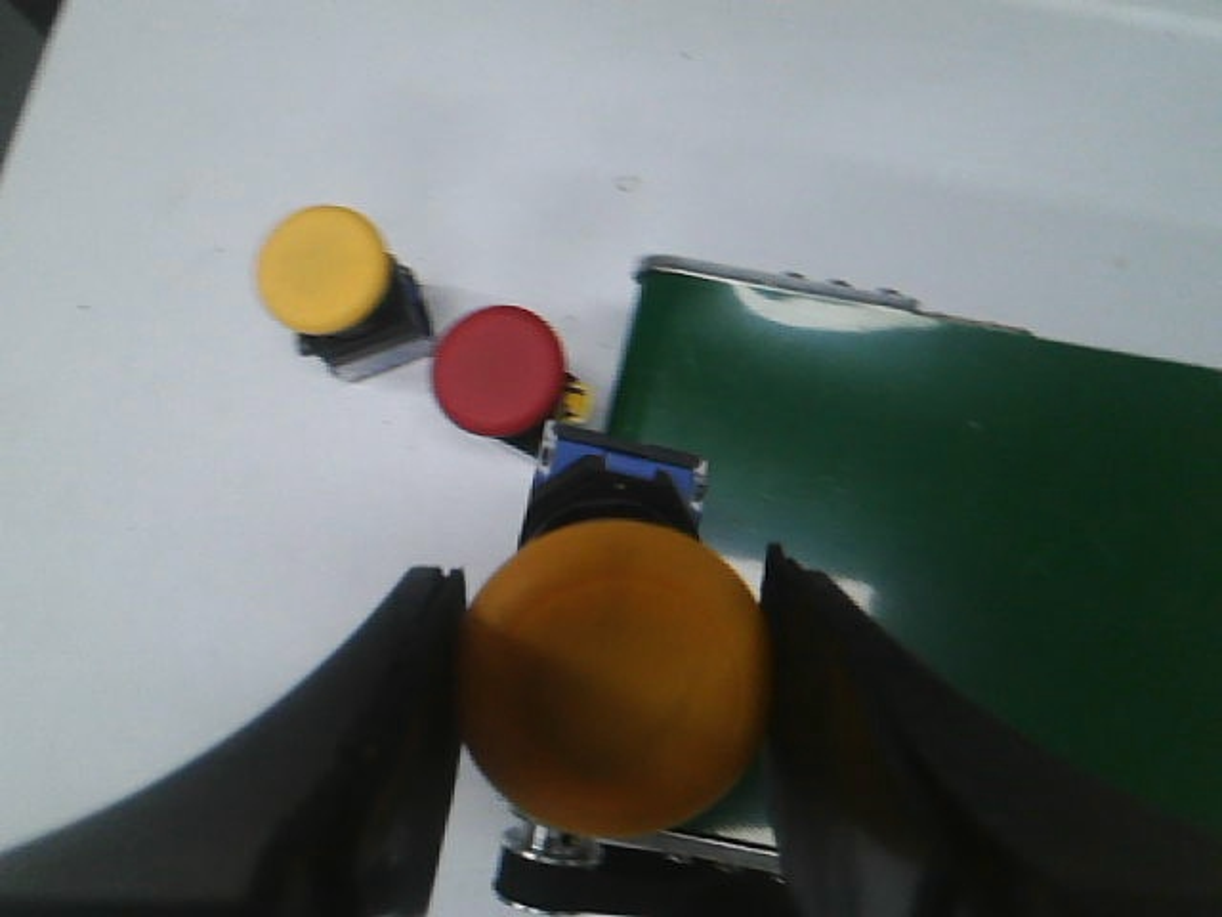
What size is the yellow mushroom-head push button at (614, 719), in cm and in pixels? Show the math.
True span: about 3.6 cm
Endpoints: (614, 520), (614, 835)
Span in the image = 835 - 520 = 315 px
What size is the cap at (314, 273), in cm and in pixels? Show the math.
True span: about 3.8 cm
Endpoints: (263, 299), (383, 239)
Span in the image = sqrt((383 - 263)^2 + (299 - 239)^2) = 134 px
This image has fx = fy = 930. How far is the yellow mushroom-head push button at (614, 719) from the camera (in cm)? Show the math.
Distance from the camera = focal length * true span / span in the image = 930 * 3.6 / 315 = 10.6 cm
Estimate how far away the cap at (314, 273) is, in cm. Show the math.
Distance from the camera = focal length * true span / span in the image = 930 * 3.8 / 134 = 26.4 cm
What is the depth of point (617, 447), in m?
0.159
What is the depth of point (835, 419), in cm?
26.3
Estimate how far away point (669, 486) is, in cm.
15.2
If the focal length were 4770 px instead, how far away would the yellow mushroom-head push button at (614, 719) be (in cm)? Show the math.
Distance from the camera = focal length * true span / span in the image = 4770 * 3.6 / 315 = 54.5 cm
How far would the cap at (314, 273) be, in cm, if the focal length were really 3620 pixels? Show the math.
Distance from the camera = focal length * true span / span in the image = 3620 * 3.8 / 134 = 102.7 cm
